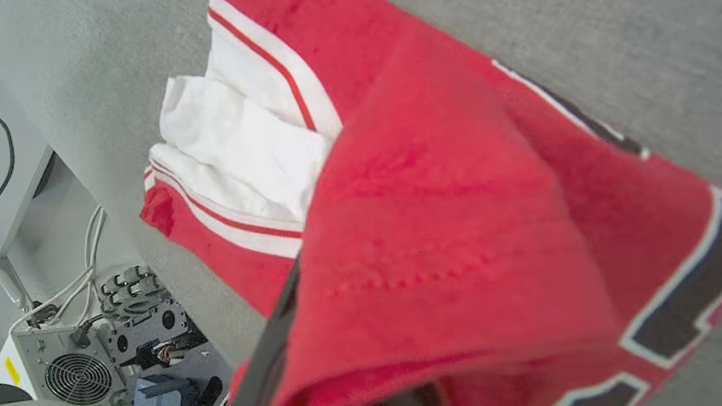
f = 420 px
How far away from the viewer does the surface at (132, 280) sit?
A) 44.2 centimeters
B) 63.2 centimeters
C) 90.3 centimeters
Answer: B
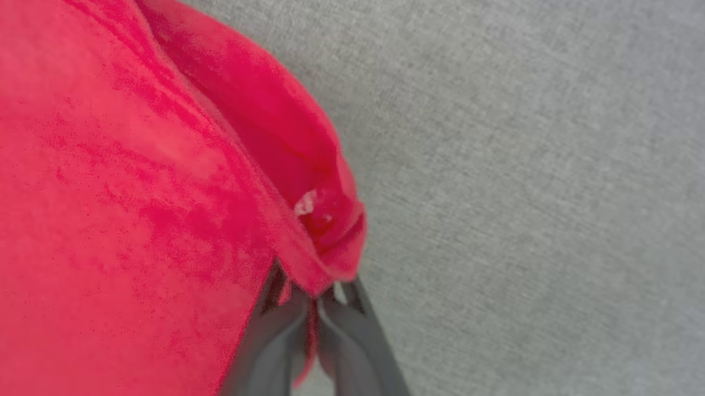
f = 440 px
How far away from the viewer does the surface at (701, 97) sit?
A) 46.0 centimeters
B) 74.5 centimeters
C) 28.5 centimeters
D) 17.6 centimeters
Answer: D
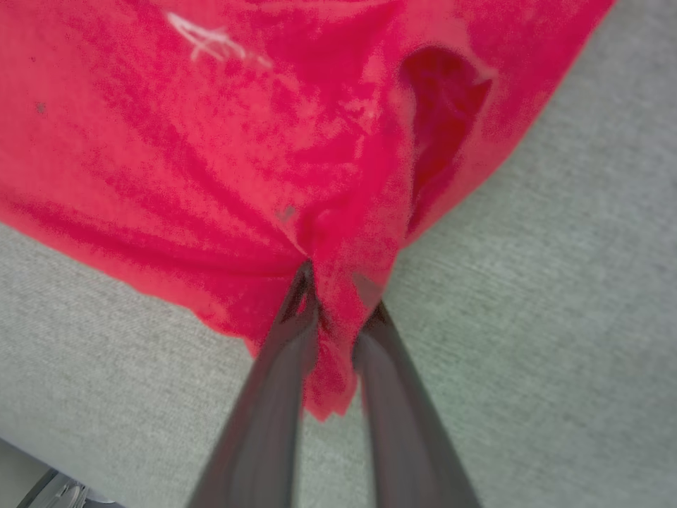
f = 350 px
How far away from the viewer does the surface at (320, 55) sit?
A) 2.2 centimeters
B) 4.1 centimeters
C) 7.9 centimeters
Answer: C
